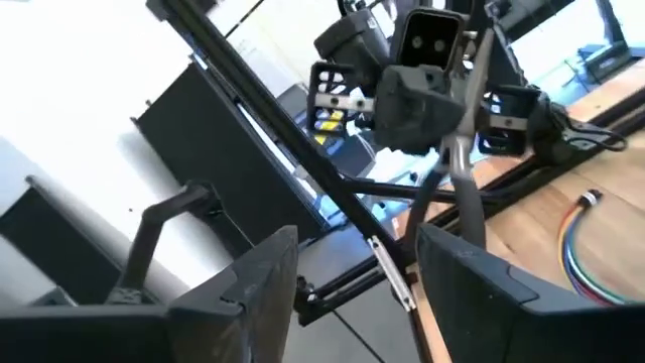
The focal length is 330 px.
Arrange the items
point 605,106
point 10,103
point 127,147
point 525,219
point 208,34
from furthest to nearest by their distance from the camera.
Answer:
1. point 127,147
2. point 10,103
3. point 605,106
4. point 525,219
5. point 208,34

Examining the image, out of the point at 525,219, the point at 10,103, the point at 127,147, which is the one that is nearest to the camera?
the point at 525,219

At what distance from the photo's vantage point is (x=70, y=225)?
6.795 ft

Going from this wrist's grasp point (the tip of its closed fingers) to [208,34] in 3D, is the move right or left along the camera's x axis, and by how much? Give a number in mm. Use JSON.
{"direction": "left", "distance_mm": 195}

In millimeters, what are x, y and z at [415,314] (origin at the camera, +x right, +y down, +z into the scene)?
(154, 232, 570)

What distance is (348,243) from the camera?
7.880ft

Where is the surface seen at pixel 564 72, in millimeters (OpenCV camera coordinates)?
(1593, -743, 2170)

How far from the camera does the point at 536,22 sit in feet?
2.582

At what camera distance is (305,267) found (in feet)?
8.365

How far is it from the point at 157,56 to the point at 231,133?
38.13 inches

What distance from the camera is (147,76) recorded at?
270.1cm

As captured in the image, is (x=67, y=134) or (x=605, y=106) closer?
(x=605, y=106)

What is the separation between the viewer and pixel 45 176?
6.492ft

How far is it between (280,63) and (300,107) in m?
0.463

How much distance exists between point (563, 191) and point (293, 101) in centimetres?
198.6

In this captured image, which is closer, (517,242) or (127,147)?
(517,242)

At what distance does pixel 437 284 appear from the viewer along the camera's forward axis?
0.089 metres

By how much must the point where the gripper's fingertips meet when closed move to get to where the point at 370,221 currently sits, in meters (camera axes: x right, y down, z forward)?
(0.070, 0.057, 0.519)

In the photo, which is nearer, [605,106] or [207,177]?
[605,106]

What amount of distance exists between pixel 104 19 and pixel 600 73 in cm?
356.2

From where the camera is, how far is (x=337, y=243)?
2.515m

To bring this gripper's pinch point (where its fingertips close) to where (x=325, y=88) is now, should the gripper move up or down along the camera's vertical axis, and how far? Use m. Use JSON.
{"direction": "up", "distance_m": 0.092}

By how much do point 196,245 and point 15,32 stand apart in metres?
1.941

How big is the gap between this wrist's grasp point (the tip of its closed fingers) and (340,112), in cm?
17.0

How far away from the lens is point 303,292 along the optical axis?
72.7 cm

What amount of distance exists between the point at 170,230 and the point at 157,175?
0.482 m

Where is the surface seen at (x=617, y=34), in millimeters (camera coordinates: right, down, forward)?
(1781, -910, 1991)
